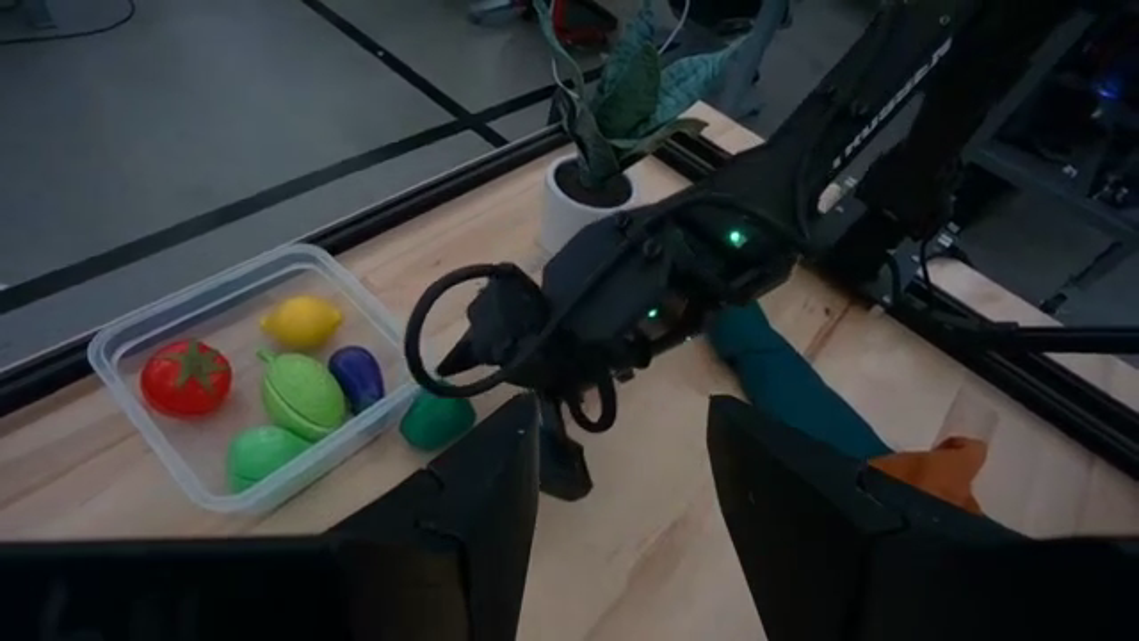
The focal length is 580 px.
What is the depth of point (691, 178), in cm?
76.3
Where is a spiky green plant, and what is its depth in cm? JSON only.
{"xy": [618, 121], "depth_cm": 50.9}
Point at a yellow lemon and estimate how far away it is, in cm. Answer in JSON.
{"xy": [303, 321], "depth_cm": 45.5}
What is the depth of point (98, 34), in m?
2.13
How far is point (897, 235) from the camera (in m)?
0.63
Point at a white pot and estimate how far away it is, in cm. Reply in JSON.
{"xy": [566, 214], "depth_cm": 57.2}
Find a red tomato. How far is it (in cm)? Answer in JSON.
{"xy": [187, 374], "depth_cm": 39.4}
